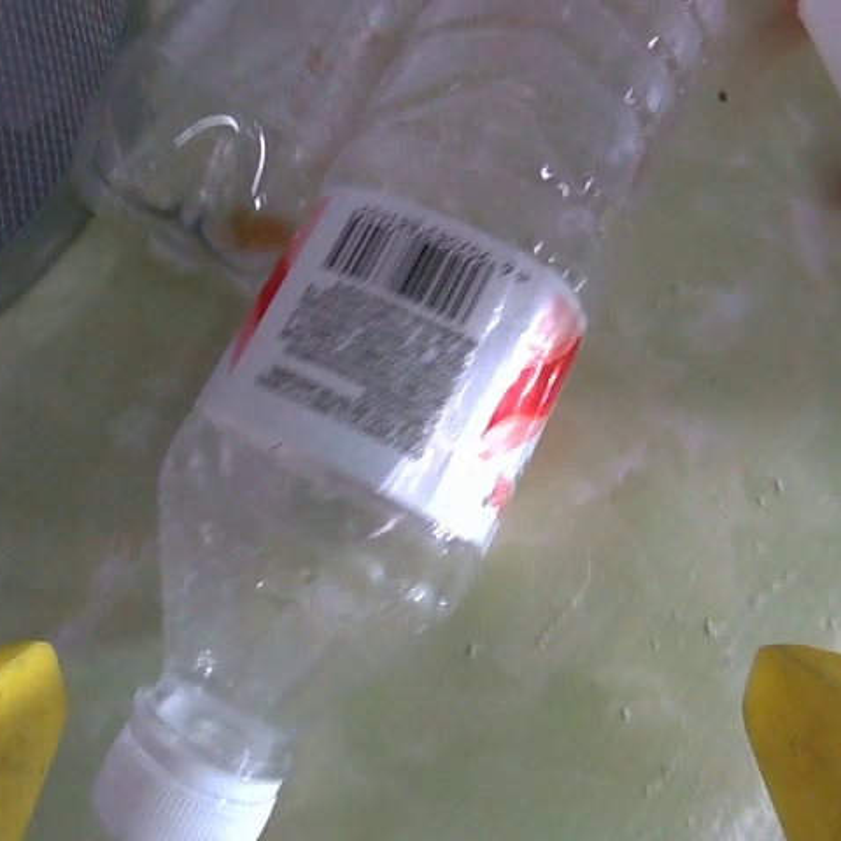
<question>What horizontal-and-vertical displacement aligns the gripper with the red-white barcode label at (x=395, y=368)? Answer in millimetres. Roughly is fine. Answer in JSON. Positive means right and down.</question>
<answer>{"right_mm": -2, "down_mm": -24}</answer>
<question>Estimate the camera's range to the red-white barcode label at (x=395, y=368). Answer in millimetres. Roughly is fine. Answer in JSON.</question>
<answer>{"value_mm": 115}</answer>
